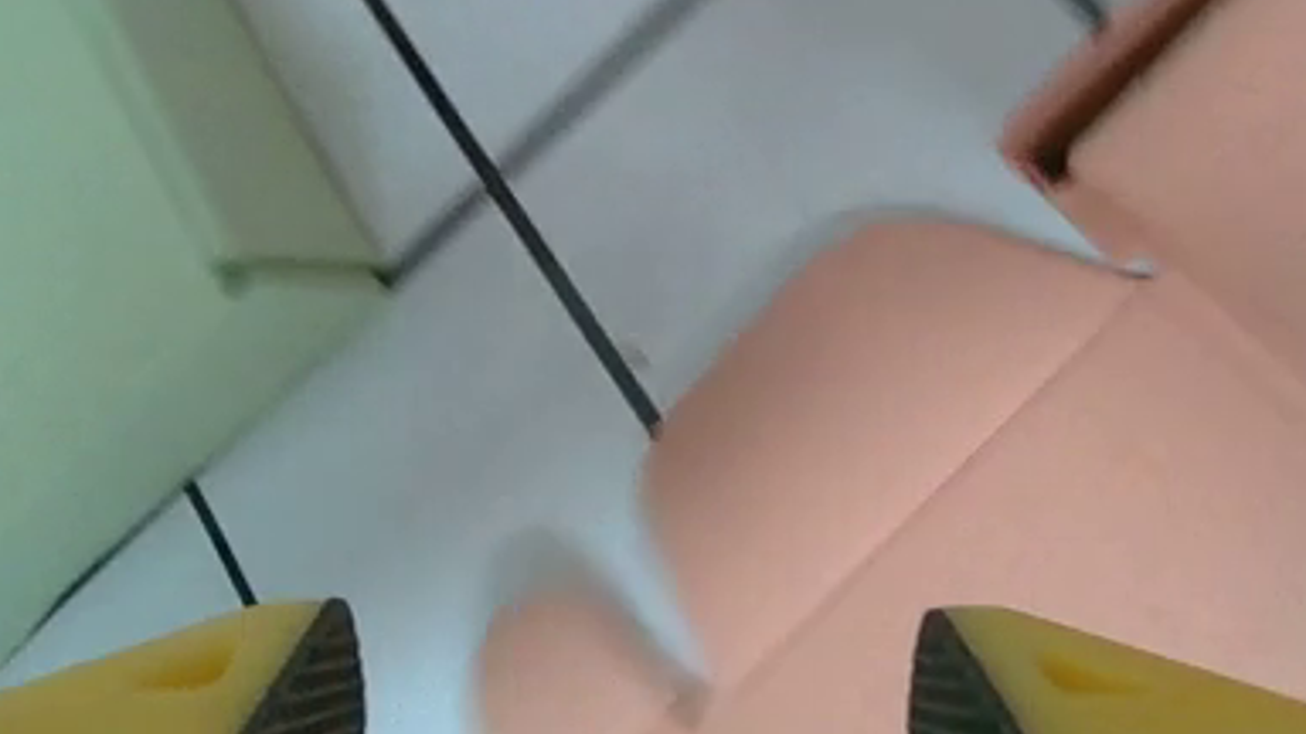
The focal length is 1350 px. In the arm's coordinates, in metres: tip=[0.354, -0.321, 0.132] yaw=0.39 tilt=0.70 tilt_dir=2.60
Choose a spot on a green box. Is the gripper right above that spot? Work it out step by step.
Green box: pixel (11, 273)
Going straight down, the gripper lands at: (1006, 461)
Offset right in the picture ≈ -0.179 m
Offset up in the picture ≈ 0.030 m
Picture right, in the arm's axes = (cos(yaw), sin(yaw)) = (cos(0.39), sin(0.39)) = (0.925, 0.380)
Picture up, in the arm's axes = (-sin(yaw), cos(yaw)) = (-0.380, 0.925)
Move = offset right × picture right + offset up × picture up = -0.179 × (0.925, 0.380) + 0.030 × (-0.380, 0.925) = (-0.177, -0.040) m
Target = tip + move = (0.354, -0.321) + (-0.177, -0.040) = (0.177, -0.361) m
Length of the move = √((-0.177)² + (-0.040)²) = 0.181 m
Lined up (within 0.02 m)? 0.181 ≥ 0.02, so no
